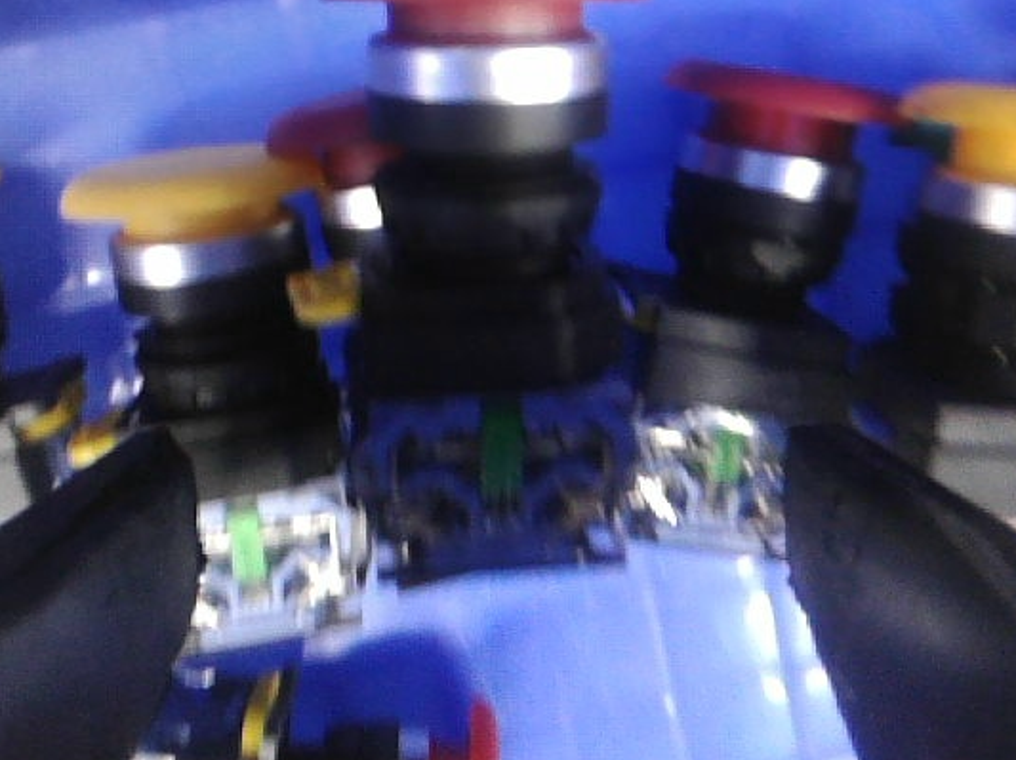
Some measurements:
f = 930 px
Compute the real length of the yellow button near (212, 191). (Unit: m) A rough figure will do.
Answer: 0.04 m
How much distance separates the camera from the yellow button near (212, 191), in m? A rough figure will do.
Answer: 0.14 m
